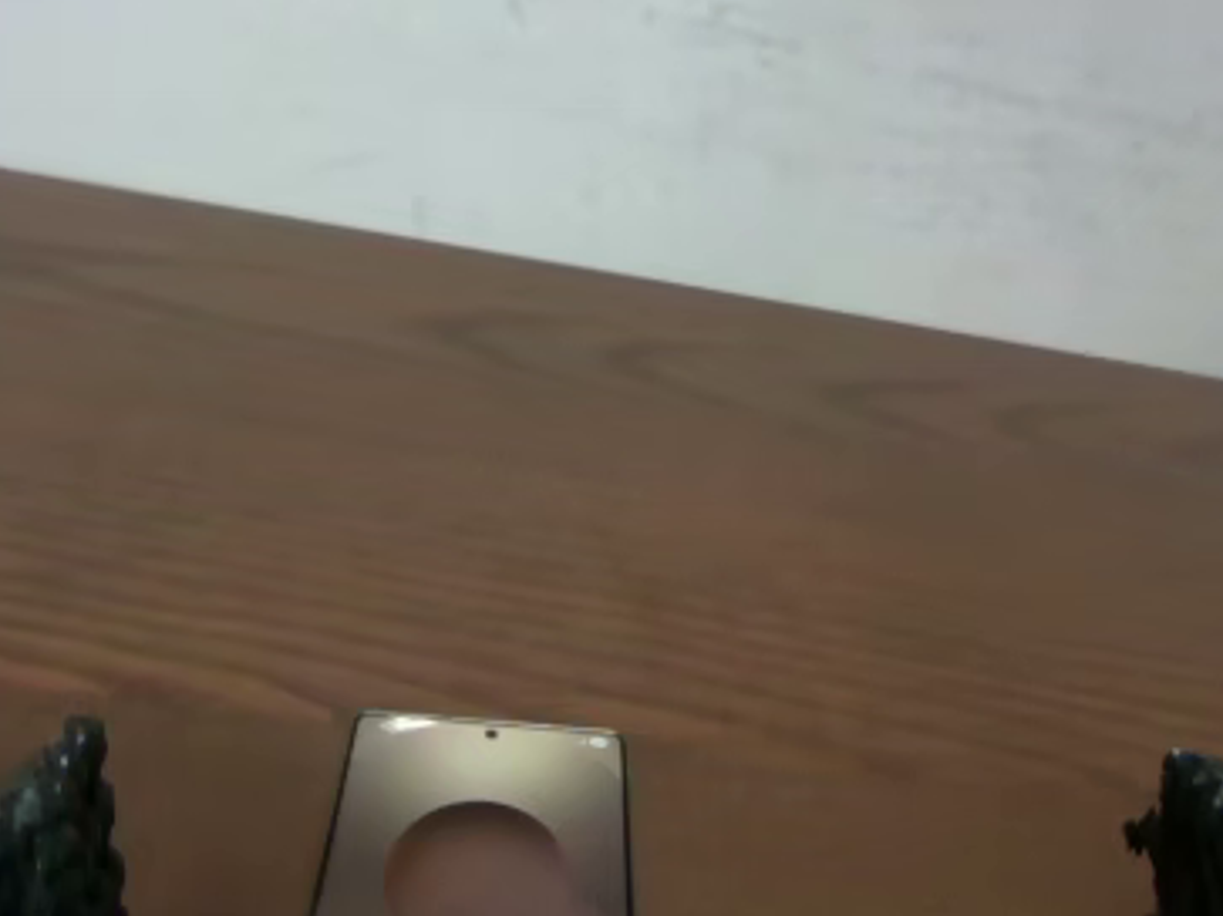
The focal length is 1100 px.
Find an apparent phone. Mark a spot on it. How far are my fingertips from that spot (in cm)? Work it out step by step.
Where the fingertips would meet: pixel (652, 813), depth: about 9.5 cm
Apparent phone: pixel (469, 910), depth: about 27.3 cm
Ahead = object depth - fingertip depth = 27.3 - 9.5 = 17.8 cm
Right of the fingertips: about -4.8 cm
Down from the fingertips: about 8.8 cm
Distance = sqrt(ahead^2 + right^2 + down^2) = sqrt(17.8^2 + (-4.8)^2 + 8.8^2) = 20.4 cm
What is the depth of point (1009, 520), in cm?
48.7
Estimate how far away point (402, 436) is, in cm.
44.4
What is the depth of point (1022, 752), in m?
0.364
